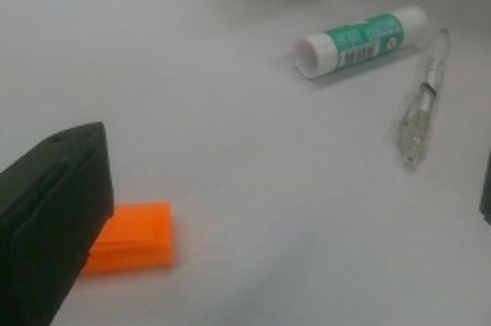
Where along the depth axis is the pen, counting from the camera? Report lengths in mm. 227 millimeters.
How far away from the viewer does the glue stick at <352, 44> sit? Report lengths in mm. 258 millimeters.
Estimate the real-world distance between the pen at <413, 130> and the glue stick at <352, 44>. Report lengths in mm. 65 millimeters.
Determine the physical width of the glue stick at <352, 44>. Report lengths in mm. 23 millimeters.
